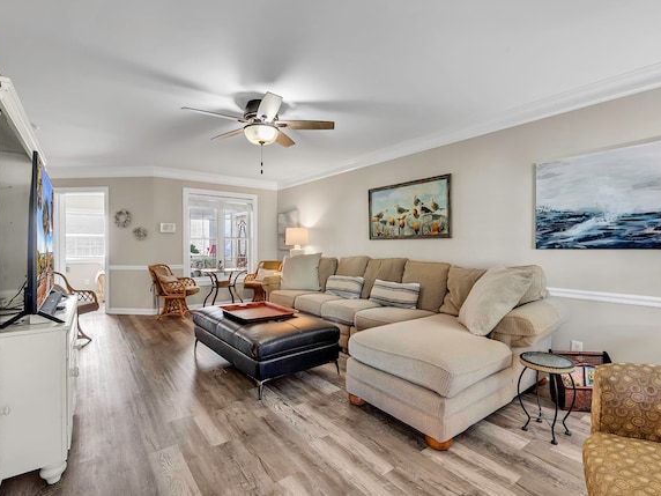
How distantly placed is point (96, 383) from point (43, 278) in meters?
1.12

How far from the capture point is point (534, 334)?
2224mm

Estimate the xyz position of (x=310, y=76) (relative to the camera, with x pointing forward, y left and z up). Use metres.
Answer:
(2.51, 0.15, 1.28)

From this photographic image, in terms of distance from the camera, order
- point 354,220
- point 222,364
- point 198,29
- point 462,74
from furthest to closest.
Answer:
point 354,220 > point 222,364 > point 462,74 > point 198,29

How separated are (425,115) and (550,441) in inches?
110

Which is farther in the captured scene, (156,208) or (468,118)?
(156,208)

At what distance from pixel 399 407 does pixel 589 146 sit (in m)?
2.53

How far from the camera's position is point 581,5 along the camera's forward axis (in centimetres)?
173

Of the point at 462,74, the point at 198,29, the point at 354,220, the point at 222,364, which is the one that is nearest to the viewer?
the point at 198,29

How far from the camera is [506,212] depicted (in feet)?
10.5

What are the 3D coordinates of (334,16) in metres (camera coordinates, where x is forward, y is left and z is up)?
(1.85, -0.02, 1.28)

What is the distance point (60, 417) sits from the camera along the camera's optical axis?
1711 mm

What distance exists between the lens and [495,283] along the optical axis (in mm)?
2420

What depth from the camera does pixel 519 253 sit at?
3.10 meters

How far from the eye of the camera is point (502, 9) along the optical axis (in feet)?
5.82

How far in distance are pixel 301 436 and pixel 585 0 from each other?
2877 mm

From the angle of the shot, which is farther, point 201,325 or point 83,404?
point 201,325

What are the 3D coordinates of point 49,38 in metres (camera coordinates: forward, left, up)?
(2.07, 1.71, 1.28)

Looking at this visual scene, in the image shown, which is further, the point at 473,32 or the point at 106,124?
the point at 106,124

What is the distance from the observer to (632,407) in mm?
1240

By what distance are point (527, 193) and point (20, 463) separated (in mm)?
3891

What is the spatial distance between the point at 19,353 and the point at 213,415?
1152mm

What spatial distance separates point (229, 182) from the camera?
624cm
